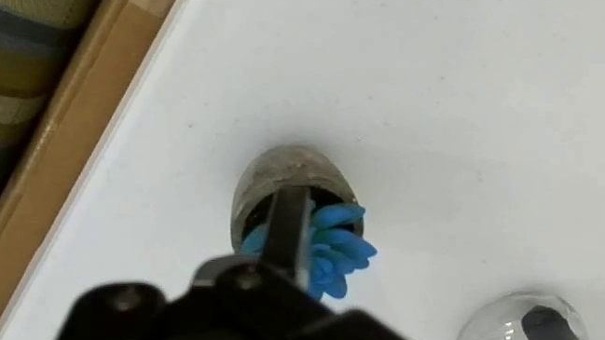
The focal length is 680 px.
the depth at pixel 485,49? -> ~342 millimeters.
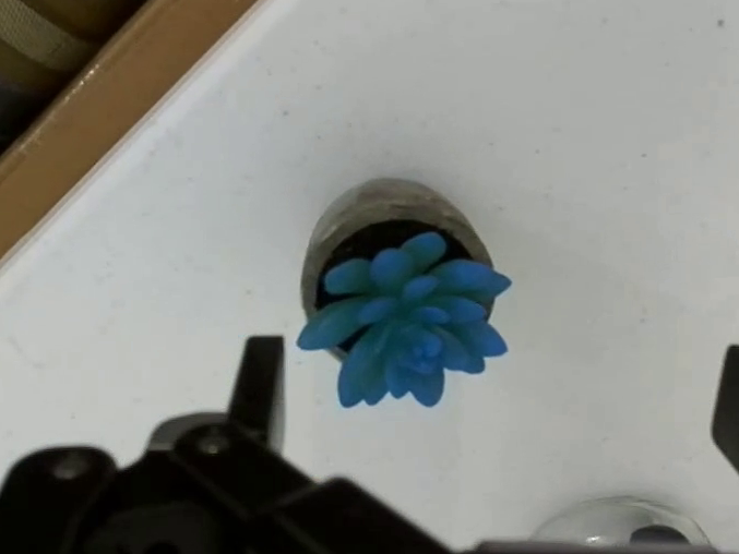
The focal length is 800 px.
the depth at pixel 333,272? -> ~229 millimeters.
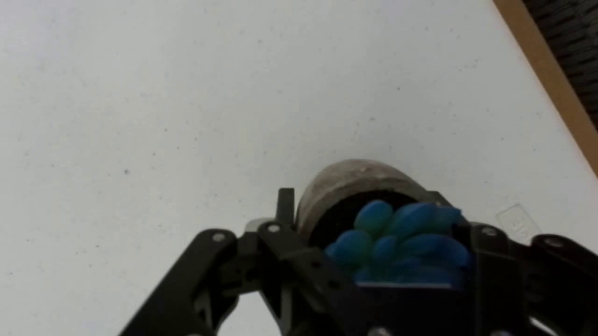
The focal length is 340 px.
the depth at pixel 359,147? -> ~193 millimeters.
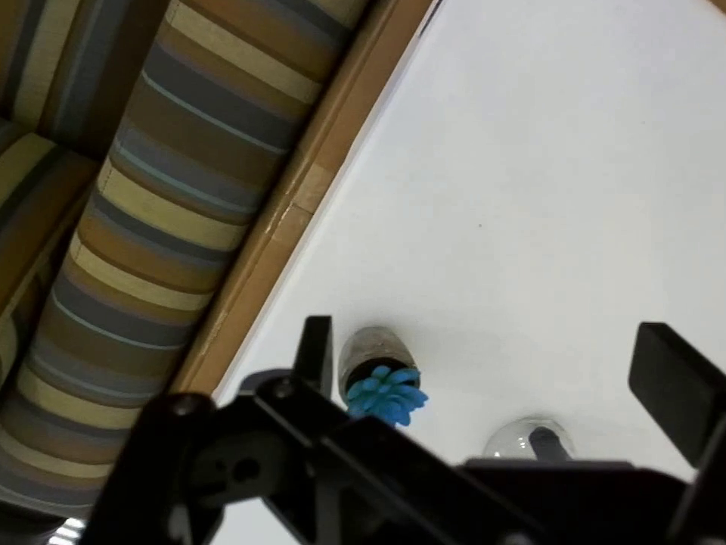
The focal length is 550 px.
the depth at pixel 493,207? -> ~416 millimeters.
